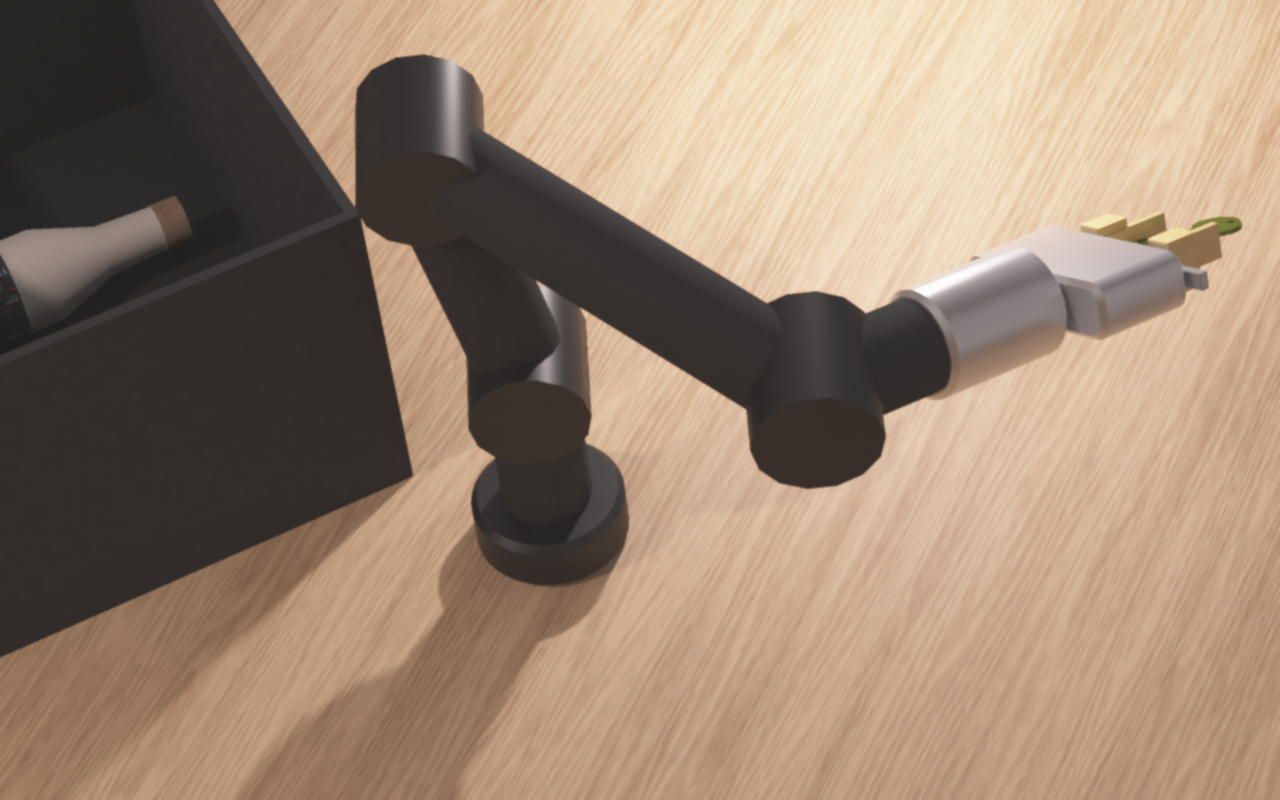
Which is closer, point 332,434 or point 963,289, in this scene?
point 963,289

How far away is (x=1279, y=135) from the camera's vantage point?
2374mm

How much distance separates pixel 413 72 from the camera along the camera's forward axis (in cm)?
196.9

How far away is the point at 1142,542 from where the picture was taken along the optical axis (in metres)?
2.16

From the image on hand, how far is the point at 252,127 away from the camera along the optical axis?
2.23 m

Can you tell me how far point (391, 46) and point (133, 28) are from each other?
175 mm

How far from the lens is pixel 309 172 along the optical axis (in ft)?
6.99

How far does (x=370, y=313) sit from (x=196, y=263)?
0.28 metres

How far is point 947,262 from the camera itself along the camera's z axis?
7.629 ft

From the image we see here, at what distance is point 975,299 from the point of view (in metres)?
1.94

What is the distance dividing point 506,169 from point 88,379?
28.6 cm

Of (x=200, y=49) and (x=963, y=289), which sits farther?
(x=200, y=49)

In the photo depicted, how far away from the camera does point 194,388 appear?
211.1cm

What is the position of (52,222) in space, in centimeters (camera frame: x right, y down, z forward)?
(-37.7, -11.4, 241.7)

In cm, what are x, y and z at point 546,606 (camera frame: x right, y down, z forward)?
(-5.4, 11.9, 216.9)

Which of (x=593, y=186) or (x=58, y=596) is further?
(x=593, y=186)

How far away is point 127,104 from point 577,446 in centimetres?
53.7
